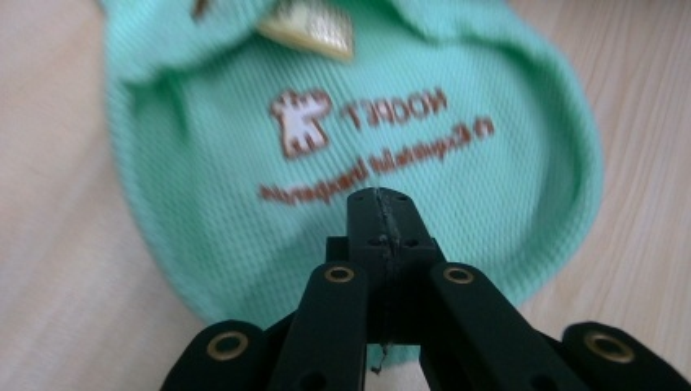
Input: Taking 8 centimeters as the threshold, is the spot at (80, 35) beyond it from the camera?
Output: Yep
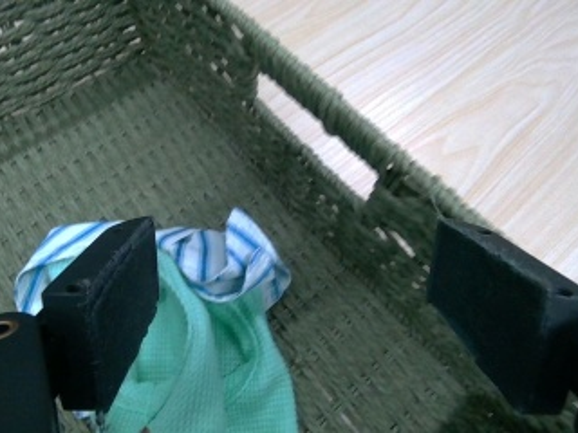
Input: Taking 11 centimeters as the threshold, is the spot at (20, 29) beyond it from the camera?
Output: Yep
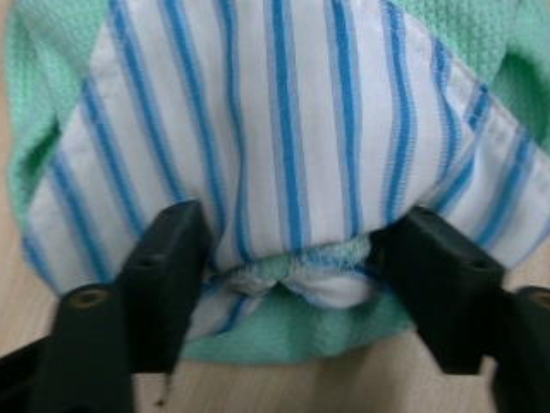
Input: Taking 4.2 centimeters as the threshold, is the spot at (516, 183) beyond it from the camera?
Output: Yep
